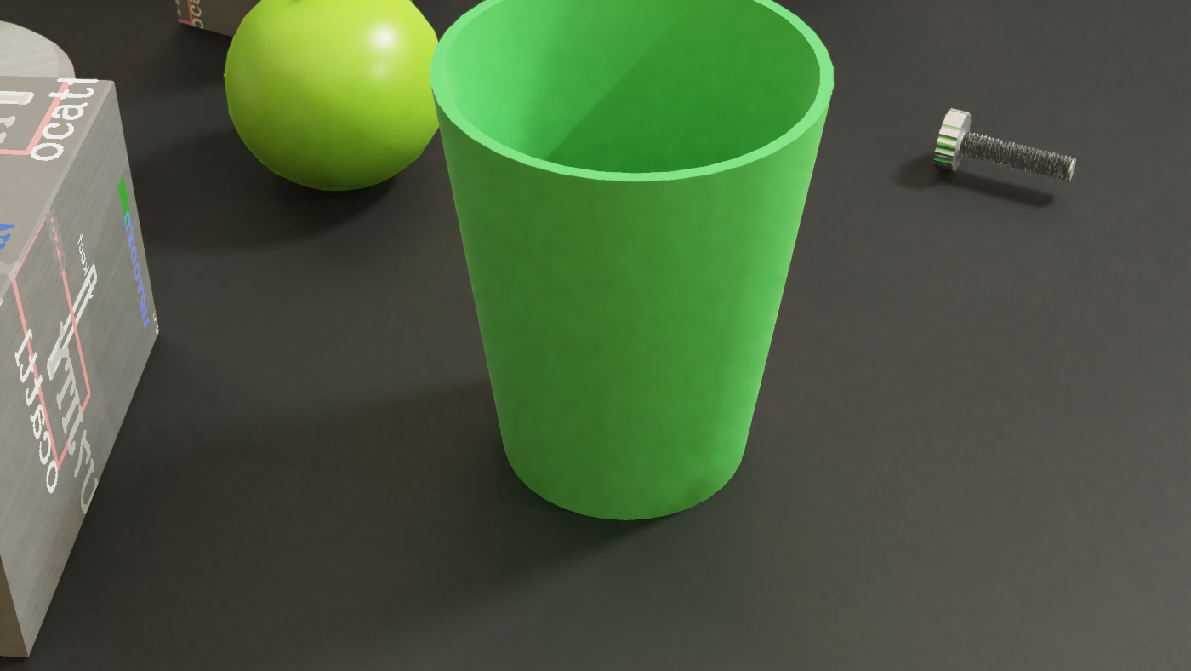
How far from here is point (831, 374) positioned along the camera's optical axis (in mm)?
523

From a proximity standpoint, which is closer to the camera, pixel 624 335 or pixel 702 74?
pixel 624 335

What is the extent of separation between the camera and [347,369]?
0.52 m

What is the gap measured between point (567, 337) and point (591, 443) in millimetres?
36

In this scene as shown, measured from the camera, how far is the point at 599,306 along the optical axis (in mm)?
424

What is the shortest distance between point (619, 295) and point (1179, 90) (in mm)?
299

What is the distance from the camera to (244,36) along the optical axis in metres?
0.56

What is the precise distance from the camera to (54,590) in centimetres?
45.7

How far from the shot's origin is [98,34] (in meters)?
0.66

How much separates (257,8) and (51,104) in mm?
107

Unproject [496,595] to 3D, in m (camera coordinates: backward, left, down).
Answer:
(-0.459, 0.024, 0.063)

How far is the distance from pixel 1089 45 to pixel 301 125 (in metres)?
0.28

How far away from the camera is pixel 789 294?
21.70 inches

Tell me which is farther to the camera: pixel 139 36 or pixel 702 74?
pixel 139 36

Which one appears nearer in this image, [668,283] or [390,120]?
[668,283]

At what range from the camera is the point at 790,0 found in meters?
0.69

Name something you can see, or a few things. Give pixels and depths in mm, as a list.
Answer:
- cup (629, 262): 414 mm

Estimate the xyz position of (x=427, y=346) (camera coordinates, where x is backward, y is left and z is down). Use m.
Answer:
(-0.532, 0.047, 0.003)
